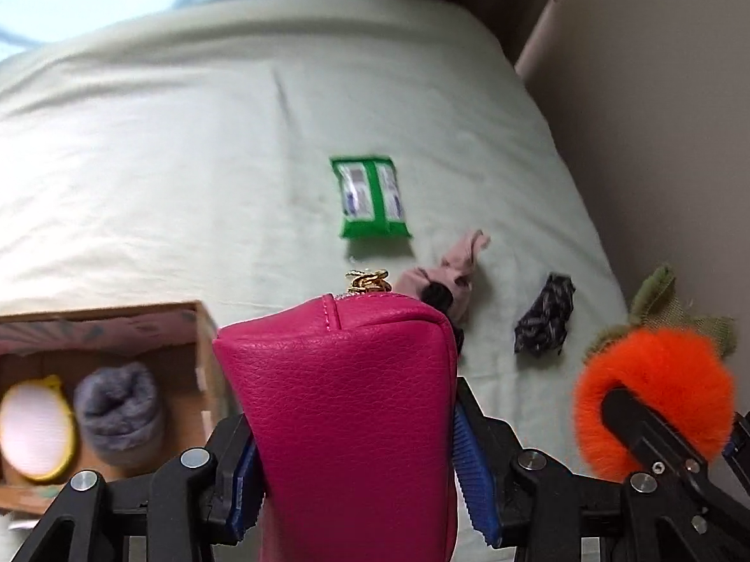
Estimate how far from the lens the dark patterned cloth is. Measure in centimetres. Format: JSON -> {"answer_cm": 38.4}
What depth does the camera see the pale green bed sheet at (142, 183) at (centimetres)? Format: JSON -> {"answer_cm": 40.1}
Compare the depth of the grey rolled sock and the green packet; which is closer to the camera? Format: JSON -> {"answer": "grey rolled sock"}
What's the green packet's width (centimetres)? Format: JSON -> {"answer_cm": 6.7}
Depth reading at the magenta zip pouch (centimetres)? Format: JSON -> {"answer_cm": 8.3}
